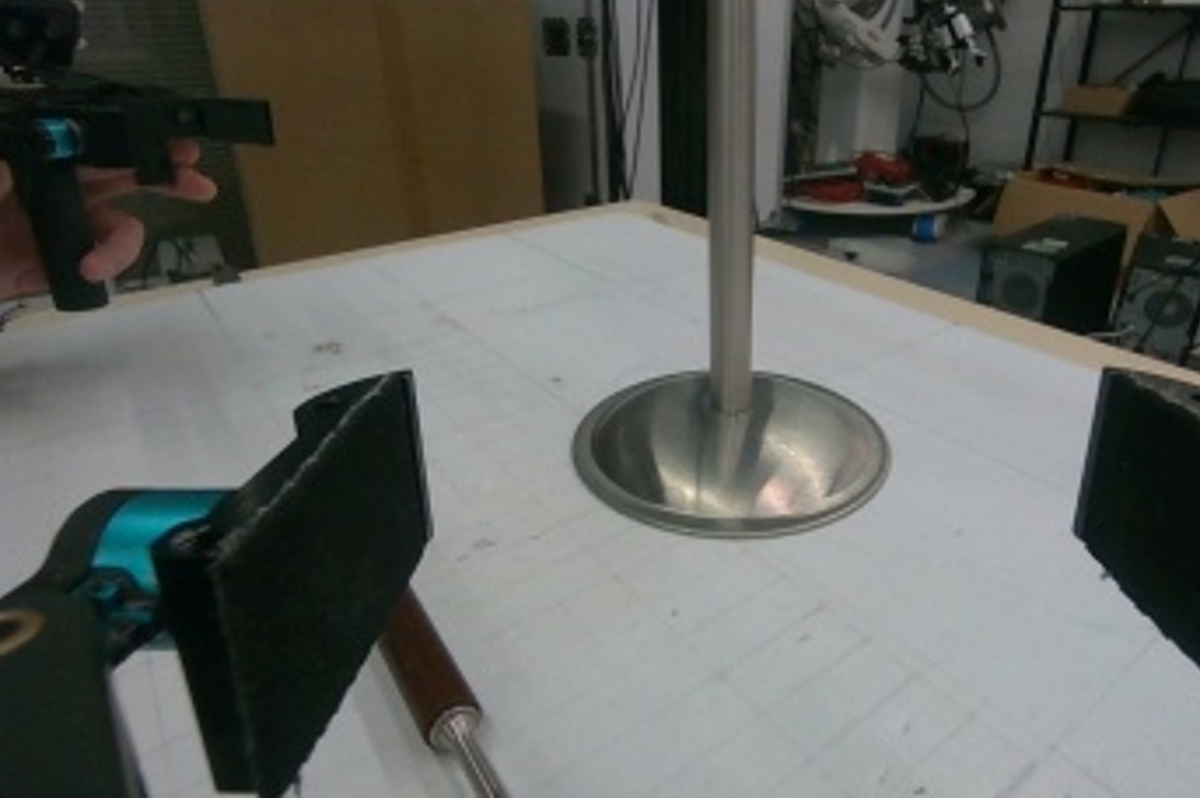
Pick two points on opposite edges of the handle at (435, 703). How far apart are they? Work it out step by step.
Actual size ≈ 1.8 cm
Opposite edges: (411, 716), (470, 686)
Apparent size = √((470 − 411)² + (716 − 686)²) = 66 px
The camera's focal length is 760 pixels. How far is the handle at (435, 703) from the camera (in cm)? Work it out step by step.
Depth = focal length × actual size / apparent size = 760 × 1.8 / 66 = 20.7 cm
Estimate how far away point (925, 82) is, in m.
3.34
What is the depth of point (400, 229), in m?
2.00
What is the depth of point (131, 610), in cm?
6.5
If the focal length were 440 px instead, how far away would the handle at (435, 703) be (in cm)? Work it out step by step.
Depth = focal length × actual size / apparent size = 440 × 1.8 / 66 = 12.0 cm
